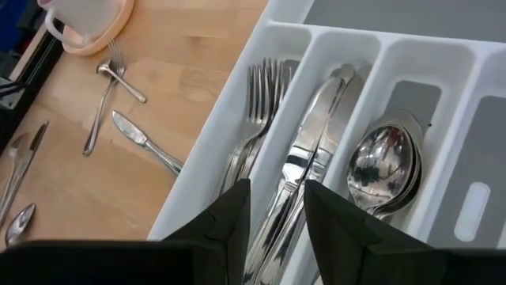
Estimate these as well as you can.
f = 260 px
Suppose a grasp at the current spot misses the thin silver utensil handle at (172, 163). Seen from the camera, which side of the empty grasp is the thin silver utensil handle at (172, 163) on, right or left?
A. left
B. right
A.

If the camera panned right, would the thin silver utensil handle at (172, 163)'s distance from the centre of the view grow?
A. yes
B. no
A.

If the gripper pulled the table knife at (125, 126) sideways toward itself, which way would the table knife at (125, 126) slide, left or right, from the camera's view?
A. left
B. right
B.

